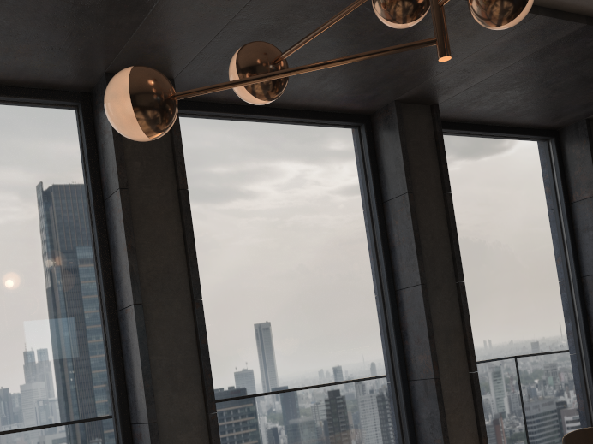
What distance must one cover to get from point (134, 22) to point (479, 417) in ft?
10.3

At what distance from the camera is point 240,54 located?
2420 mm

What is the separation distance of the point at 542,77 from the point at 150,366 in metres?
3.10

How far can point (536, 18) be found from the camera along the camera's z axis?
4.12 m

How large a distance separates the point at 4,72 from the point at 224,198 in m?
1.36

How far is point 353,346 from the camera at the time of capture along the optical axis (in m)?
4.78

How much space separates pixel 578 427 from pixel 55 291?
4.08m

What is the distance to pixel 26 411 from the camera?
12.0 ft

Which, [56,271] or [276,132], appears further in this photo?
[276,132]

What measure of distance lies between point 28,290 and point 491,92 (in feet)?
10.5

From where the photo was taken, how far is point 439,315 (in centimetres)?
487

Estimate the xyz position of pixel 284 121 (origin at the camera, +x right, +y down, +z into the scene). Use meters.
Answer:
(-0.07, -0.63, 4.91)

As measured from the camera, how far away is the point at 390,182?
16.6 feet

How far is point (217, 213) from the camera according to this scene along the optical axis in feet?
14.7

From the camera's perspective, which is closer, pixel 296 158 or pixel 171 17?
pixel 171 17

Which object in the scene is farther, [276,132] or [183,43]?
[276,132]

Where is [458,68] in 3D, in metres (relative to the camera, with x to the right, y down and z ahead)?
(0.95, -0.89, 4.65)

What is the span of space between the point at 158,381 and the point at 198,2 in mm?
1794

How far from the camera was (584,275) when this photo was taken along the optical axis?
6023 mm

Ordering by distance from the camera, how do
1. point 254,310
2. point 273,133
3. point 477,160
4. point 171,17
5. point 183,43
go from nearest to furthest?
point 171,17 < point 183,43 < point 254,310 < point 273,133 < point 477,160

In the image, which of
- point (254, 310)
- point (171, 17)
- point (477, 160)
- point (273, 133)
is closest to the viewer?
point (171, 17)

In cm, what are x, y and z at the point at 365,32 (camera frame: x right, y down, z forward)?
(35, -94, 400)

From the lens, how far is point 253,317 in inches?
175
